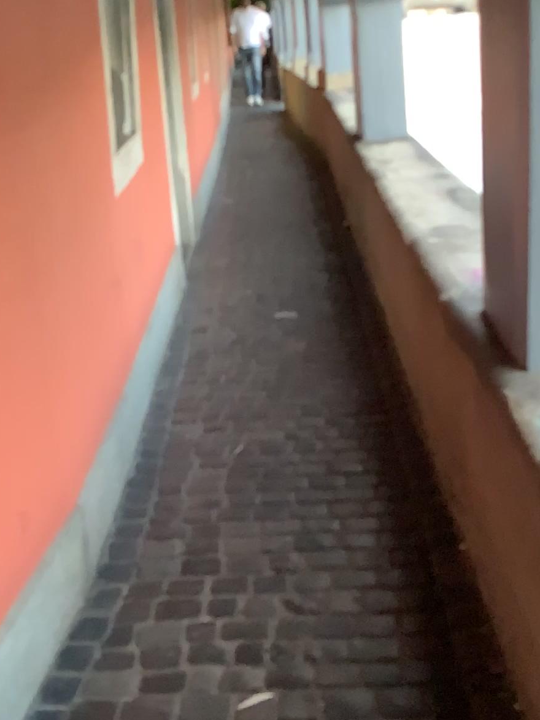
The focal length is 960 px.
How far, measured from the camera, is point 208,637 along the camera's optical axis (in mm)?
2295

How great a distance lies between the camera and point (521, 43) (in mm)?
1930

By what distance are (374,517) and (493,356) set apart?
796mm

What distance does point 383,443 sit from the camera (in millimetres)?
3216

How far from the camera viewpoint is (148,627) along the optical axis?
2337 millimetres

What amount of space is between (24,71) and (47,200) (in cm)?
32

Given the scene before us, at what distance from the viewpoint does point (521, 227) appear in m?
2.06

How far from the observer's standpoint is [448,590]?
95.2 inches

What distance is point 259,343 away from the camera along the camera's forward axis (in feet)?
14.0

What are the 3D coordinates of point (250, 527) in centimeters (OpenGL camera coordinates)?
(-6, -47, -277)

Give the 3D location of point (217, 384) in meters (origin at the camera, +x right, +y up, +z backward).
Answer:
(-0.21, -0.09, -3.84)

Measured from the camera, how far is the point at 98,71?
2.98m

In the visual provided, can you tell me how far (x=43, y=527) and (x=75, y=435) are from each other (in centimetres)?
38

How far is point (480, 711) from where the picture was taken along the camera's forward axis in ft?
6.64

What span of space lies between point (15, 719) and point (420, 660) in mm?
869

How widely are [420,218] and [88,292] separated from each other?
1.69m

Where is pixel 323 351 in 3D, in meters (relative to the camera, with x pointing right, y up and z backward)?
(0.23, 0.04, -4.12)
